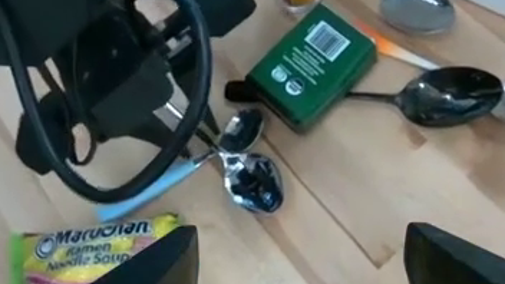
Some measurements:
From the lens, the green box seen at [322, 58] is about 33 cm away.
From the image, the width of the green box seen at [322, 58] is estimated at 8 cm.
